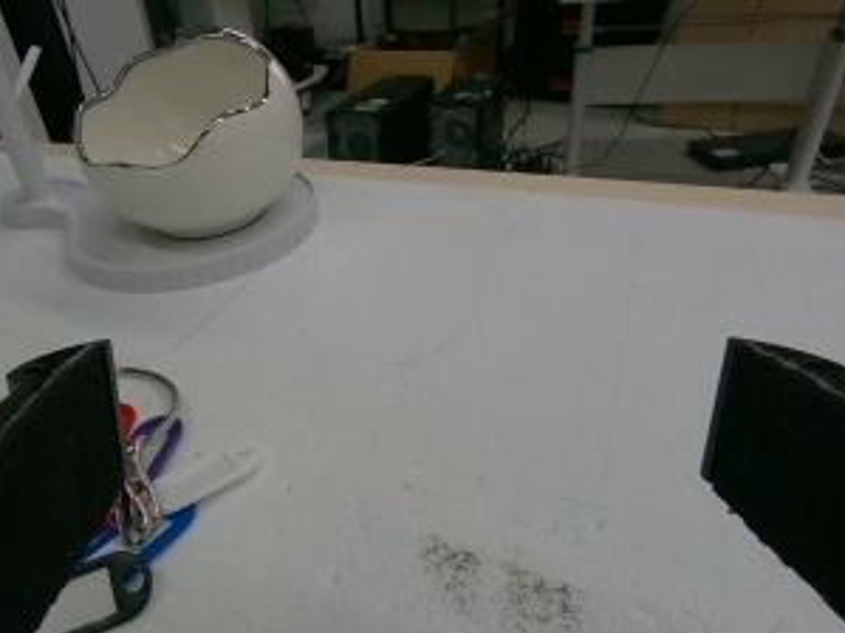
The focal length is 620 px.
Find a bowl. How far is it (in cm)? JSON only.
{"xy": [213, 97], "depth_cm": 40.4}
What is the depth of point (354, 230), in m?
0.394
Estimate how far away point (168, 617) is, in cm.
19.0
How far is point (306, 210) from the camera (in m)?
0.395
